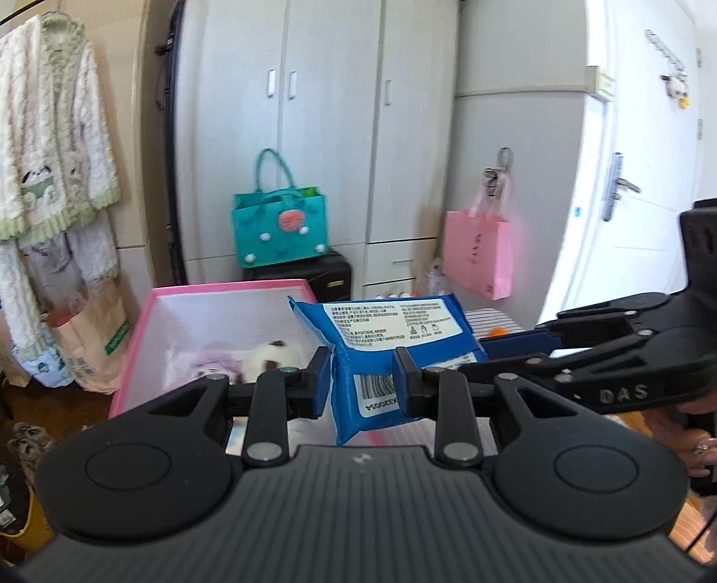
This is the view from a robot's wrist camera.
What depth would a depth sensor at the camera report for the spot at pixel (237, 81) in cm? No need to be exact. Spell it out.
Ninety-one centimetres.
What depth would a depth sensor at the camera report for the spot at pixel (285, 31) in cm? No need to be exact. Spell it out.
Eighty-eight centimetres.
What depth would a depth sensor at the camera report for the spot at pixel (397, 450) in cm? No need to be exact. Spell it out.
Six centimetres.
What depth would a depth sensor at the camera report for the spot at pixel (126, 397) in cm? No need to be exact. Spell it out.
Twenty-three centimetres.
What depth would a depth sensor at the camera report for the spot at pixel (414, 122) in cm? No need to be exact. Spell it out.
One hundred twenty-one centimetres.
